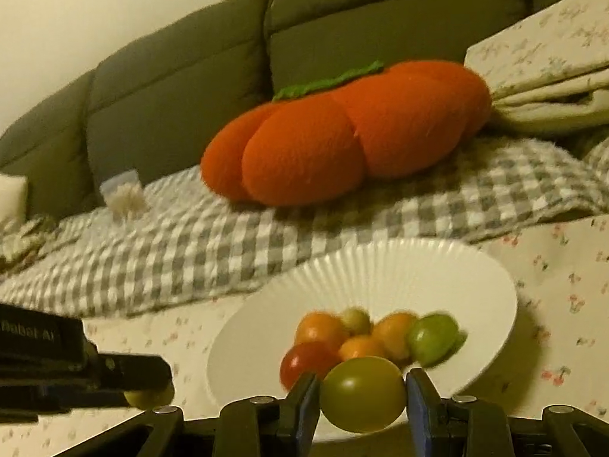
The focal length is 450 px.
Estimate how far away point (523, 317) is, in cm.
30.3
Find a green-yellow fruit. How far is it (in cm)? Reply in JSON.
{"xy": [363, 393], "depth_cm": 12.8}
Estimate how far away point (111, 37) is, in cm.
104.9
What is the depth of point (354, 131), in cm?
41.1
